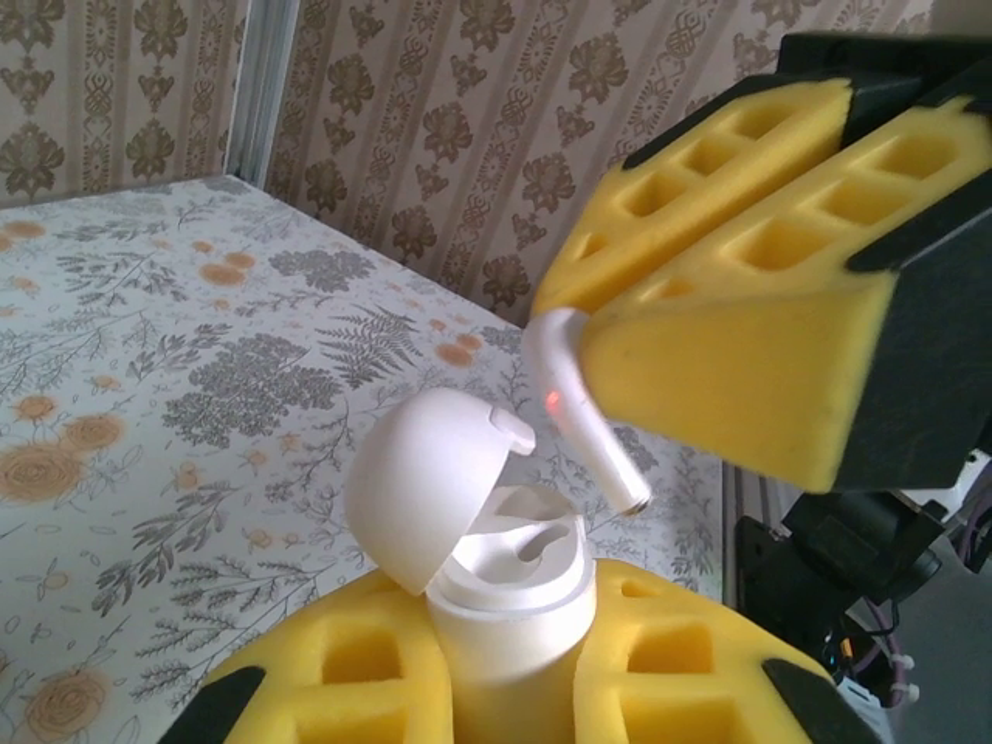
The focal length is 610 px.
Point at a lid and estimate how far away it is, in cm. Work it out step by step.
Position in the image: (428, 464)
Endpoints: (366, 549), (481, 401)
Size in the image = √((481 − 366)² + (549 − 401)²) = 187 px
Real size ≈ 2.3 cm
Distance = focal length × real size / size in the image = 610 × 2.3 / 187 = 7.5 cm
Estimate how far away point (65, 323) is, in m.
0.45
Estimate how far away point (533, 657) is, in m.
0.07
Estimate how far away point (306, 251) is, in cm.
69.0
